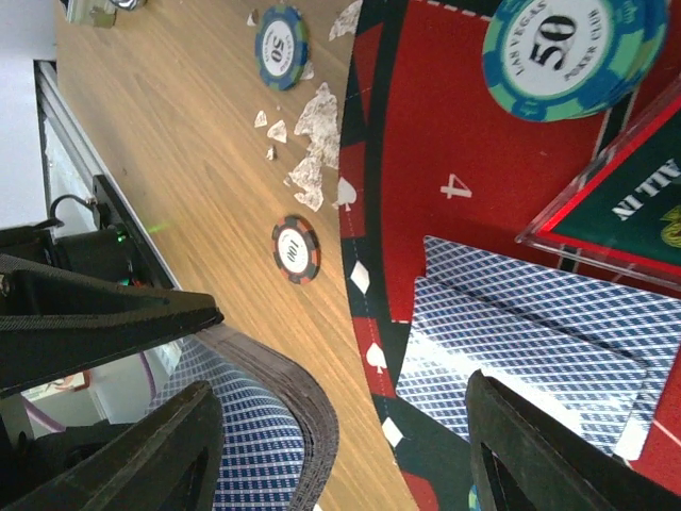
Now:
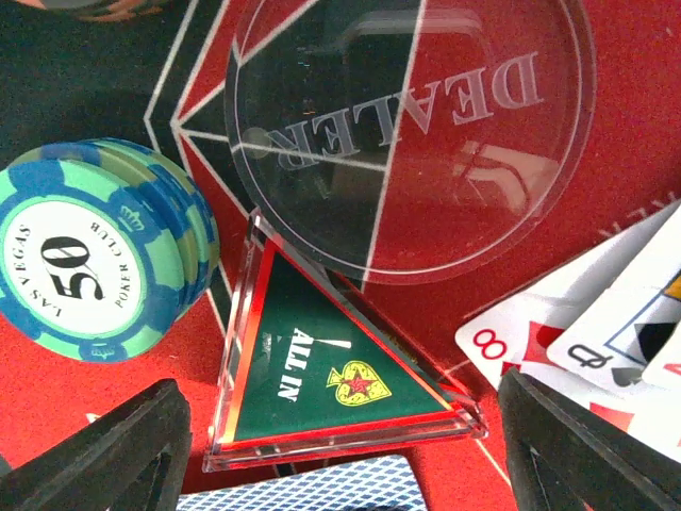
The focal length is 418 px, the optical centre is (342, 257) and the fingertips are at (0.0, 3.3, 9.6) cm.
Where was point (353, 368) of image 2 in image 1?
out of view
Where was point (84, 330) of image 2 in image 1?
[528, 90]
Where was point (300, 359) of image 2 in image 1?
[655, 187]
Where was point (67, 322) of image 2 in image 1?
[521, 80]
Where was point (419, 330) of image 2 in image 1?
out of view
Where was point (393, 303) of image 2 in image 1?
out of view
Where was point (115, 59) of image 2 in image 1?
out of view
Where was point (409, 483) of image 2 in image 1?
[675, 329]
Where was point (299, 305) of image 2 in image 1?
out of view
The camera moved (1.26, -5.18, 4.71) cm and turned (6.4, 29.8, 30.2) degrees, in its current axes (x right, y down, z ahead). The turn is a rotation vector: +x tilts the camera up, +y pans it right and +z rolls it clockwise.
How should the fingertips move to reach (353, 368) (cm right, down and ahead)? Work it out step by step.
Match in image 1: out of view, so can't triangulate
Estimated depth: about 9.2 cm
Right of the camera = (x - centre x) * depth / focal length = (353 - 342) * 9.2 / 418 = 0.2 cm
Down from the camera = (y - centre y) * depth / focal length = (368 - 257) * 9.2 / 418 = 2.4 cm
From the fingertips = (right, down, depth) - fingertips = (0.2, 2.4, 9.2) - (0.0, 3.3, 9.6) = (0.2, -0.9, -0.4) cm
Between the fingers? yes
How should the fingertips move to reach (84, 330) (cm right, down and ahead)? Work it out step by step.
Match in image 1: (528, 90)
Lens distortion: small
With the camera's turn undone = (528, 90) rotated by (-6.4, -29.8, -30.2) degrees = (218, 136)
Parallax in y = 136 - 330 = -194 px
Pixels from centre = 136 - 257 = -121 px
Depth = (focal length * move down - pixels from centre * move ahead) / parallax = (418 * (-5.18) - (-121) * 4.71) / (-194) = (-2165.24 - (-569.91)) / (-194) = -1595.33 / (-194) = 8.2 cm
Right of the camera = (x - centre x) * depth / focal length = (84 - 342) * 8.2 / 418 = -5.1 cm
Down from the camera = (y - centre y) * depth / focal length = (330 - 257) * 8.2 / 418 = 1.4 cm
From the fingertips = (right, down, depth) - fingertips = (-5.1, 1.4, 8.2) - (0.0, 3.3, 9.6) = (-5.1, -1.9, -1.4) cm
Between the fingers? no
